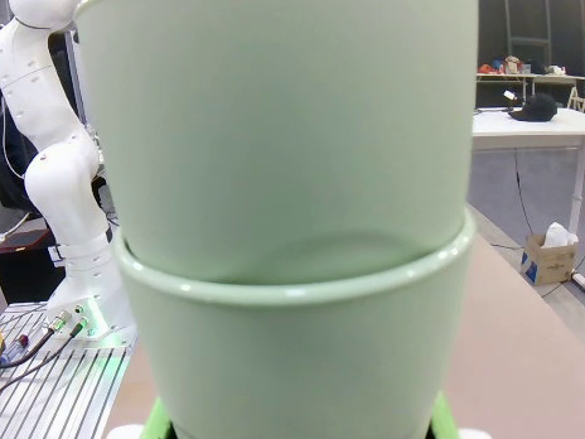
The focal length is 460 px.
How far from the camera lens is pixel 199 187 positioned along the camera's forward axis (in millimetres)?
63

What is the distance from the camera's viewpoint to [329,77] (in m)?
0.056

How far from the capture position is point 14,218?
4.001m

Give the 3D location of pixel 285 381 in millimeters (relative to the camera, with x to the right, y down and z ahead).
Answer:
(-1, 27, 72)

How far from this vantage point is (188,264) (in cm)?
6.9

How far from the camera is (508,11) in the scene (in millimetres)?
5807

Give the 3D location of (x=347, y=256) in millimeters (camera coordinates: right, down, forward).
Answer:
(8, 5, 66)

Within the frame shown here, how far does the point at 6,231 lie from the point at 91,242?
3.905 meters

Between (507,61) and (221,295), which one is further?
(507,61)

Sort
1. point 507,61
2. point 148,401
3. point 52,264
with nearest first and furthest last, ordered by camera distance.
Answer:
point 148,401 → point 52,264 → point 507,61

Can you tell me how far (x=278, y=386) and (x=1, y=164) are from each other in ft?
9.945

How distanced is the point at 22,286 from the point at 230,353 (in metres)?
2.524

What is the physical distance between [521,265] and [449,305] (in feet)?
8.571

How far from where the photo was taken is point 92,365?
0.771m

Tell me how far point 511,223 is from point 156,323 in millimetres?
3326

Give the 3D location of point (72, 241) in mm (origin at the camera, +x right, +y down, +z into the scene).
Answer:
(-418, 38, 790)

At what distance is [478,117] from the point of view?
1.971 metres

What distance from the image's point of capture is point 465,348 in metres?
0.530

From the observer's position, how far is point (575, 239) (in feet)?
6.918

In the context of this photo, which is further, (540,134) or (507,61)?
(507,61)

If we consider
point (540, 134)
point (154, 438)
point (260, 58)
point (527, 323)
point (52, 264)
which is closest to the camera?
point (260, 58)

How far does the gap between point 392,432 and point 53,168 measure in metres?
0.770
